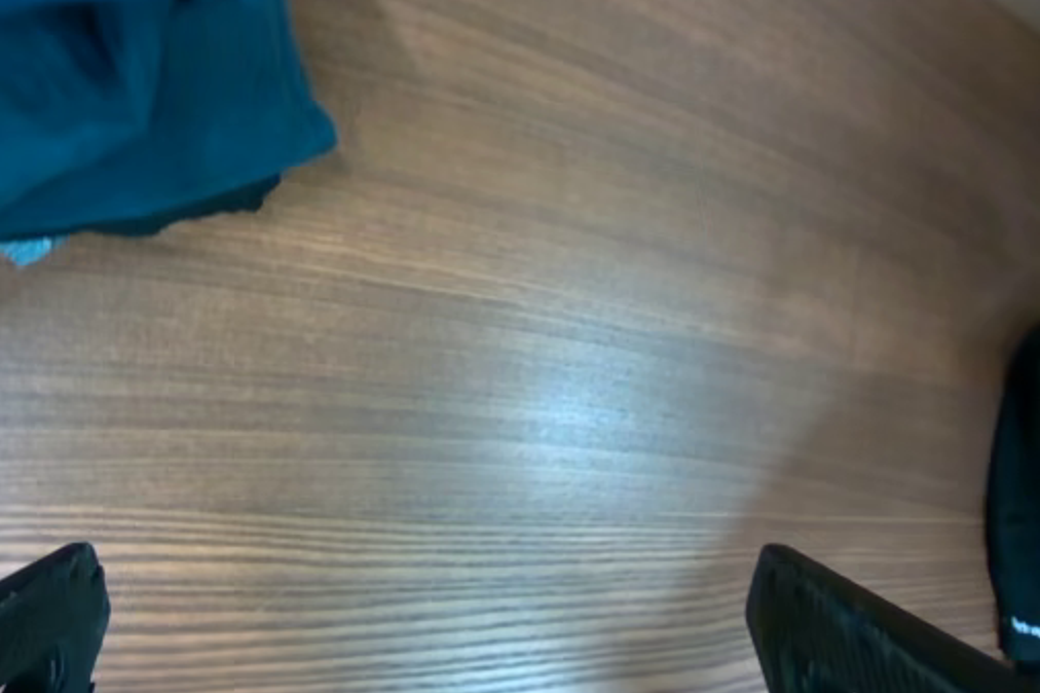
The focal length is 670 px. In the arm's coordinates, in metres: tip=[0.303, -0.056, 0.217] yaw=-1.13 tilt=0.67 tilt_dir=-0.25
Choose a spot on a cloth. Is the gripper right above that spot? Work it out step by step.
Cloth: at (64, 120)
Spot straight below the gripper: (200, 433)
Error right in the image ~ -0.054 m
Error up in the image ~ 0.104 m
Image right, in the arm's axes = (cos(yaw), sin(yaw)) = (cos(-1.13), sin(-1.13)) = (0.427, -0.904)
Image up, in the arm's axes = (-sin(yaw), cos(yaw)) = (0.904, 0.427)
Move = error right * image right + error up * image up = -0.054 * (0.427, -0.904) + 0.104 * (0.904, 0.427) = (0.071, 0.093) m
New position = tip + move = (0.303, -0.056) + (0.071, 0.093) = (0.374, 0.037) m
Distance to move = sqrt(0.071**2 + 0.093**2) = 0.117 m
Lined up (within 0.02 m)? 0.117 >= 0.02, so no
